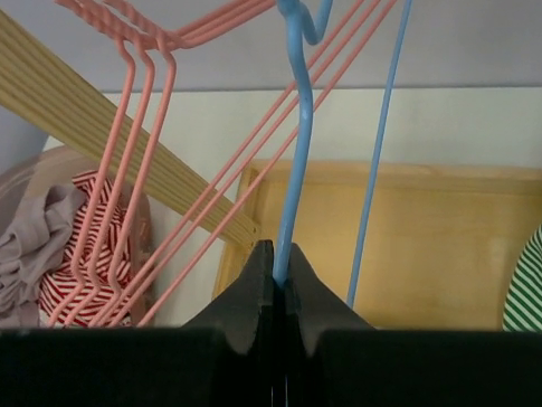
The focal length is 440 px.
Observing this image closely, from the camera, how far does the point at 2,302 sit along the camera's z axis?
0.642 meters

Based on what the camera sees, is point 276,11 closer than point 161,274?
Yes

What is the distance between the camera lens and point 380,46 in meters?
0.627

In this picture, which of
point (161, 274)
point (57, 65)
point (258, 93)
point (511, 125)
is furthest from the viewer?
point (258, 93)

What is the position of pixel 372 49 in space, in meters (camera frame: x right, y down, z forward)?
(0.151, -0.228, 0.638)

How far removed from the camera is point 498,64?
613 mm

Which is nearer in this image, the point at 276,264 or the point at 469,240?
the point at 276,264

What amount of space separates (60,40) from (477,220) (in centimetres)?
74.5

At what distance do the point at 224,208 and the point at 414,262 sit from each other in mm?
265

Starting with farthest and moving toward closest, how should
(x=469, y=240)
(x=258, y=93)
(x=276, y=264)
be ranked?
(x=258, y=93)
(x=469, y=240)
(x=276, y=264)

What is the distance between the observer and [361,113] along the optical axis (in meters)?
0.709

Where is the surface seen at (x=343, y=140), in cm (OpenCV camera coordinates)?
(11.7, -10.2, 69.9)

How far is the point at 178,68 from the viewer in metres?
0.784

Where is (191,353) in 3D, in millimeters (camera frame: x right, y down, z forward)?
(-6, 11, 33)

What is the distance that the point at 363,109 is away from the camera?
0.710 meters

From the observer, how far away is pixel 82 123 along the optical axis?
321mm

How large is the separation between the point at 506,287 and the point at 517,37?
0.328 meters

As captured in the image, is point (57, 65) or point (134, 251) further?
point (134, 251)

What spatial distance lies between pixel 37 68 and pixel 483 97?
60.8 centimetres

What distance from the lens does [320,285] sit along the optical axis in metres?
0.101

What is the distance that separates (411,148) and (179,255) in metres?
0.401

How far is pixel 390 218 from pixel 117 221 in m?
0.410

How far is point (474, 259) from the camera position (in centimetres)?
56.6
